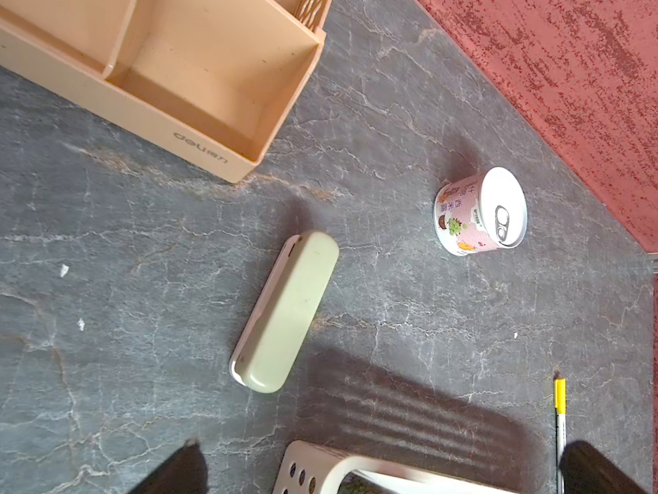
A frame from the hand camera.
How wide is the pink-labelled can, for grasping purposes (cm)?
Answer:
Approximately 9.5 cm.
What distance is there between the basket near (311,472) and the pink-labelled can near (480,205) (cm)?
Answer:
Approximately 24.3 cm.
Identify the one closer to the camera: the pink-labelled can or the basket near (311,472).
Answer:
The basket.
